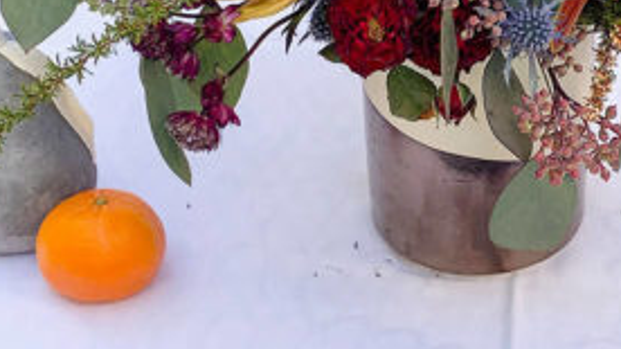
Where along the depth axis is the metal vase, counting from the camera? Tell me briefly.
815 millimeters from the camera.
